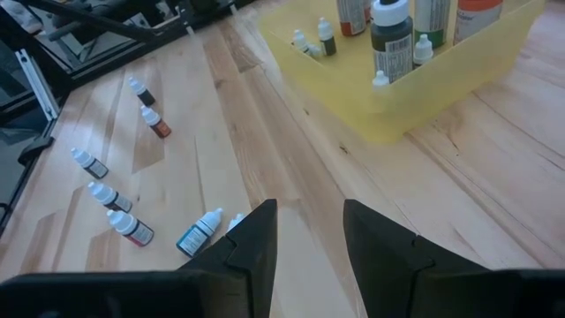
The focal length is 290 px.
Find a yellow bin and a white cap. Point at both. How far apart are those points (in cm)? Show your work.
Yellow bin: at (383, 113), depth ≈ 23.0 cm
White cap: at (389, 14), depth ≈ 23.7 cm
Difference in the image plane ≈ 8.4 cm
Depth difference = 23.7 - 23.0 = 0.7 cm
Straight-line distance = √(difference in the image plane² + depth difference²) = √(8.4² + 0.7²) = 8.4 cm
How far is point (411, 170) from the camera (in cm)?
23.6
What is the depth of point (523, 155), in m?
0.214
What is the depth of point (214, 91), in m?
0.431
